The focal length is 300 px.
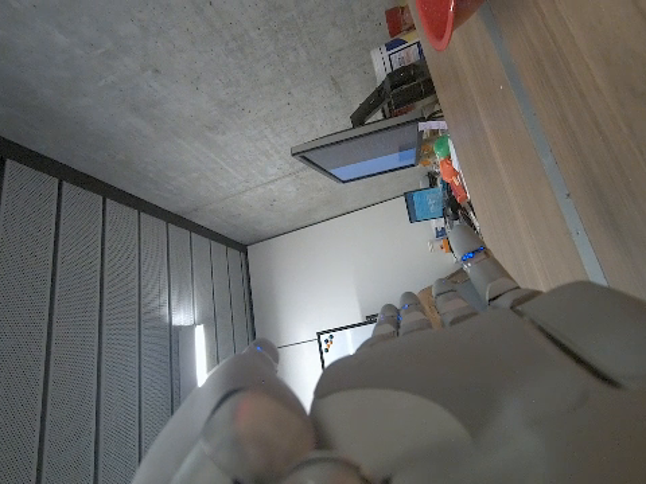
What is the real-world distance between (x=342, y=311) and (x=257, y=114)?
142.4 cm

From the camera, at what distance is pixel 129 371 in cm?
145.8

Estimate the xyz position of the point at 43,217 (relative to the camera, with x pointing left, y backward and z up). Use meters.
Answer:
(1.193, -1.318, 0.095)

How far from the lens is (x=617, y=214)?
0.163 meters

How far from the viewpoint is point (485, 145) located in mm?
355

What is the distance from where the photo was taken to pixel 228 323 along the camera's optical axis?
221.3cm

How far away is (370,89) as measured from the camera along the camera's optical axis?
1349mm

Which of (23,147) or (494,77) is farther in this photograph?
(23,147)

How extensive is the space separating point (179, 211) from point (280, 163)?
80.2cm

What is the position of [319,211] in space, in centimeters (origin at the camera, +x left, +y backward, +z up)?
(2.3, -239.9, 21.8)

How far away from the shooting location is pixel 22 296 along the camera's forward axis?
116.9cm

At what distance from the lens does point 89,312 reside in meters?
1.372

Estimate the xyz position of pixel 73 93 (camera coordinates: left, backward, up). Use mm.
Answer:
(905, -1135, 493)

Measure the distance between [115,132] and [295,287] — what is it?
1530 mm

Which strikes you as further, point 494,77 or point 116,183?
point 116,183

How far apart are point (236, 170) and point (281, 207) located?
555 millimetres

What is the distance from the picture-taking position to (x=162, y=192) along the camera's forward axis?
5.881ft

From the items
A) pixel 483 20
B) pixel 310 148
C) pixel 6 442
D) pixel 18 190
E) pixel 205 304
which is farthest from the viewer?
pixel 205 304

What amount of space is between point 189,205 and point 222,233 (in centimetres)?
48.9

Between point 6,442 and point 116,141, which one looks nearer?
point 6,442

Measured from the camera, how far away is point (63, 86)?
43.54 inches

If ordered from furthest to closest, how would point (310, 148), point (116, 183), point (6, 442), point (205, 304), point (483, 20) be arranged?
1. point (205, 304)
2. point (116, 183)
3. point (6, 442)
4. point (310, 148)
5. point (483, 20)

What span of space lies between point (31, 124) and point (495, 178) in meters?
1.642
